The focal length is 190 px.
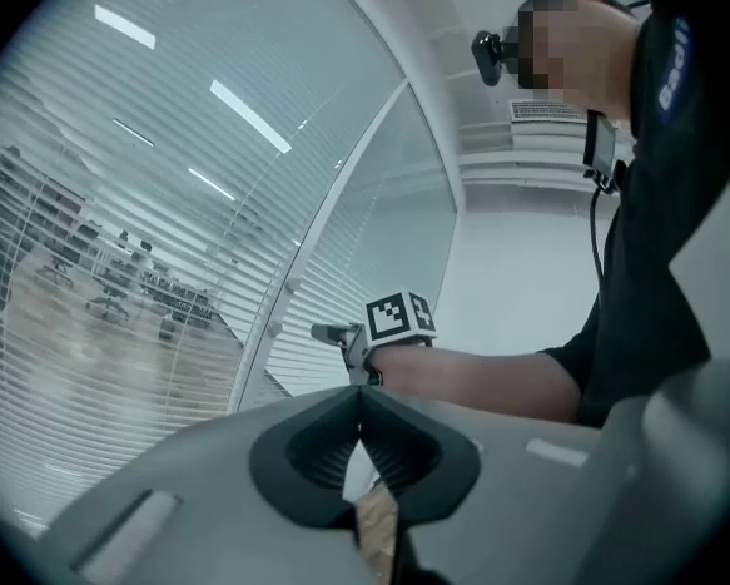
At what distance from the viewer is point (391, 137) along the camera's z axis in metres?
0.557

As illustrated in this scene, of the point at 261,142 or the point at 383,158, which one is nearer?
the point at 261,142

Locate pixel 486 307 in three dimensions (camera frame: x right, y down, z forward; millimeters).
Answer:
(719, 87, 1008)

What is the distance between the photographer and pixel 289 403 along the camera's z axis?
7.8 centimetres

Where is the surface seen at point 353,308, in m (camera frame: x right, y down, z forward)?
(-0.032, 0.047, 0.540)

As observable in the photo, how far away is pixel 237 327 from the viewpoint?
325 millimetres

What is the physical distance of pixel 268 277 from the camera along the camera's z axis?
14.02 inches

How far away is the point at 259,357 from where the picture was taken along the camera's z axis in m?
0.346

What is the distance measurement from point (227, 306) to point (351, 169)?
17.31 inches

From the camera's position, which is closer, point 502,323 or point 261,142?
point 261,142

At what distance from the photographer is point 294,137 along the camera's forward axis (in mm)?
334

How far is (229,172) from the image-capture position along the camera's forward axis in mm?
266

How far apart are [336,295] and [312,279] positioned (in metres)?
0.084

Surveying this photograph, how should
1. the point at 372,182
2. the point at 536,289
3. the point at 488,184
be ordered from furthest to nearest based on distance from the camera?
the point at 488,184 → the point at 536,289 → the point at 372,182

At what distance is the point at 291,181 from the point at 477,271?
1172 mm

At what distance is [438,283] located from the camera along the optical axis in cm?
99.4

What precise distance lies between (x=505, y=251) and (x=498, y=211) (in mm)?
398

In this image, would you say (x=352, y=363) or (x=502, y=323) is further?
(x=502, y=323)

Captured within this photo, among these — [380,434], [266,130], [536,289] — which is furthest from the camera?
[536,289]

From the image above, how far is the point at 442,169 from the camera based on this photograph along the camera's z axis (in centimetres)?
89.2

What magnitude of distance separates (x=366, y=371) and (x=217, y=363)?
0.296 metres

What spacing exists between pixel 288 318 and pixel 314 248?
17.0 centimetres

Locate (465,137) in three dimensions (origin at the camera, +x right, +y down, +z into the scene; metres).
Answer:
(0.791, -1.229, 1.146)
